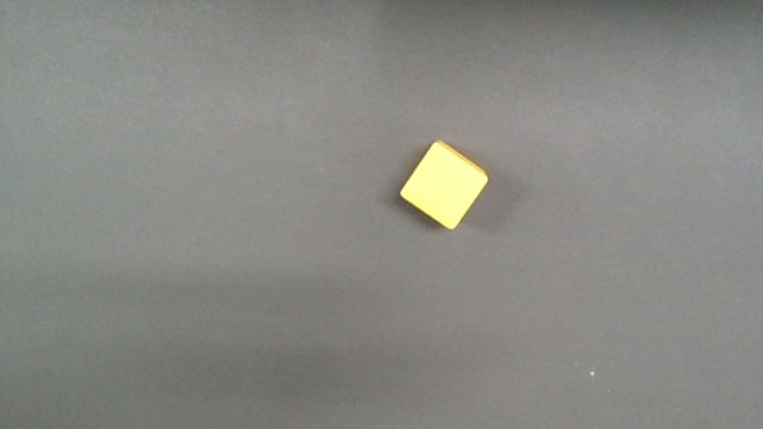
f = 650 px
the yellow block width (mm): 50
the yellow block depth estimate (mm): 494
